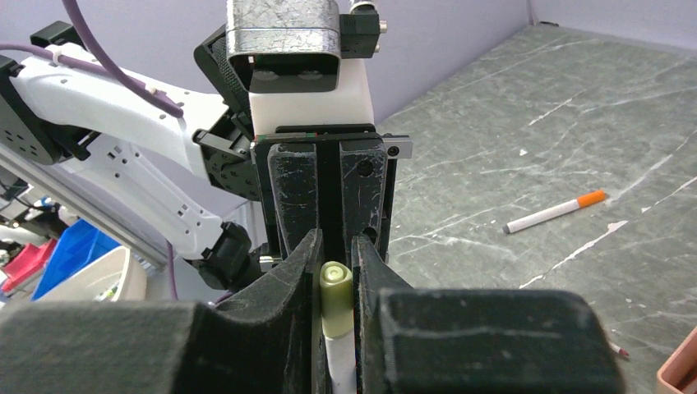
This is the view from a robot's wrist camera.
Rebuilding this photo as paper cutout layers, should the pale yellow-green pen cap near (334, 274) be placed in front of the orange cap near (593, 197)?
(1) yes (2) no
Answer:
(1) yes
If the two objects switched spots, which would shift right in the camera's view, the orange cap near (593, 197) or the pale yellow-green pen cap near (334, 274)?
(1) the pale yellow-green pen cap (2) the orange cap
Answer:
(1) the pale yellow-green pen cap
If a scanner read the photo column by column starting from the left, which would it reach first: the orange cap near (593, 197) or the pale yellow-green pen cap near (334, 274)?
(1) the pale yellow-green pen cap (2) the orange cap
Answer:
(1) the pale yellow-green pen cap
